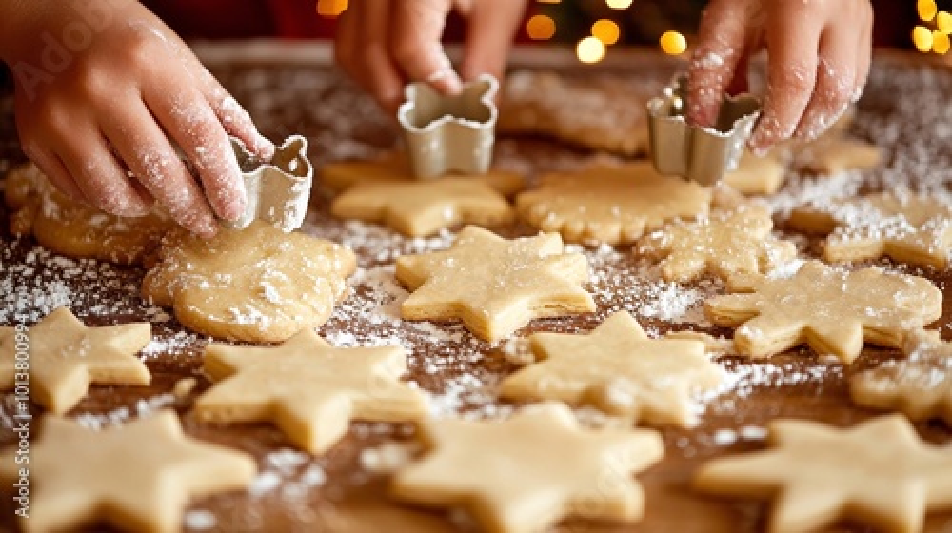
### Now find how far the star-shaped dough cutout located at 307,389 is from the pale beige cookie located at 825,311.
19.3 cm.

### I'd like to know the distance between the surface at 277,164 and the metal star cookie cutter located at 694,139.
17.1 cm.

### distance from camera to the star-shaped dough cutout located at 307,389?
57.2 cm.

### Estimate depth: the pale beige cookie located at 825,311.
62.6 cm.

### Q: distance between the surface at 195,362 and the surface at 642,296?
17.2 cm.

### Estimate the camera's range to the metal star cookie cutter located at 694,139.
70.0 cm.

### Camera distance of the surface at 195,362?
61.2 cm.

